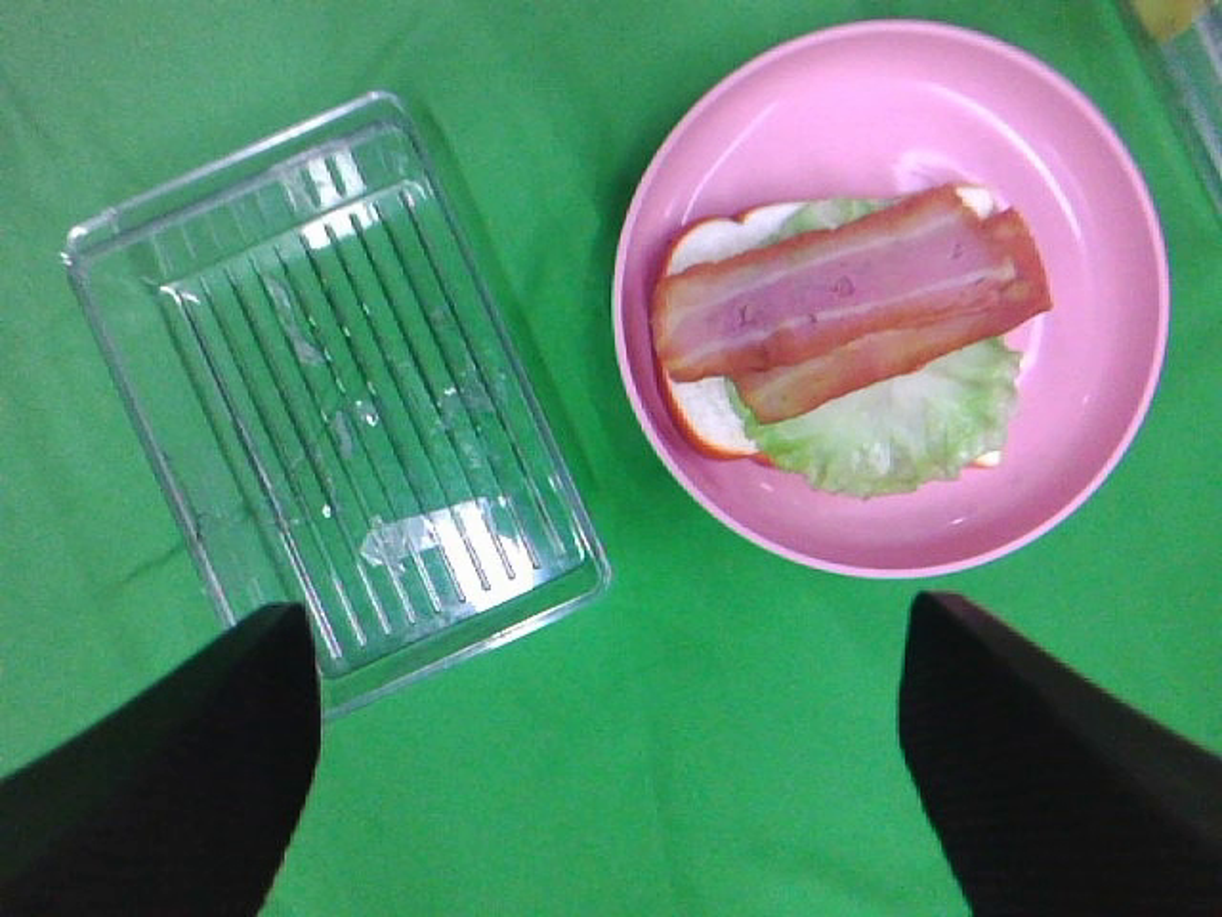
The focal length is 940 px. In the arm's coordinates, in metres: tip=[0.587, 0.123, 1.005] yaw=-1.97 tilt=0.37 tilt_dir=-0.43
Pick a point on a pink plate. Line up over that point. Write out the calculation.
Pink plate: at (888, 106)
Where the gripper would land: (585, 500)
Gap right in the image ≈ 0.117 m
Gap up in the image ≈ 0.160 m
Image right, in the arm's axes = (cos(yaw), sin(yaw)) = (cos(-1.97), sin(-1.97)) = (-0.389, -0.921)
Image up, in the arm's axes = (-sin(yaw), cos(yaw)) = (0.921, -0.389)
Move = gap right × image right + gap up × image up = 0.117 × (-0.389, -0.921) + 0.160 × (0.921, -0.389) = (0.102, -0.170) m
New position = tip + move = (0.587, 0.123) + (0.102, -0.170) = (0.689, -0.047) m
Distance to move = √(0.102² + (-0.170)²) = 0.198 m
Lined up already (within 0.02 m)? 0.198 ≥ 0.02, so no
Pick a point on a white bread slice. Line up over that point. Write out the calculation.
White bread slice: at (701, 409)
Where the gripper would land: (585, 500)
Gap right in the image ≈ 0.044 m
Gap up in the image ≈ 0.038 m
Image right, in the arm's axes = (cos(yaw), sin(yaw)) = (cos(-1.97), sin(-1.97)) = (-0.389, -0.921)
Image up, in the arm's axes = (-sin(yaw), cos(yaw)) = (0.921, -0.389)
Move = gap right × image right + gap up × image up = 0.044 × (-0.389, -0.921) + 0.038 × (0.921, -0.389) = (0.018, -0.055) m
New position = tip + move = (0.587, 0.123) + (0.018, -0.055) = (0.605, 0.068) m
Distance to move = √(0.018² + (-0.055)²) = 0.058 m
Lined up already (within 0.02 m)? 0.058 ≥ 0.02, so no
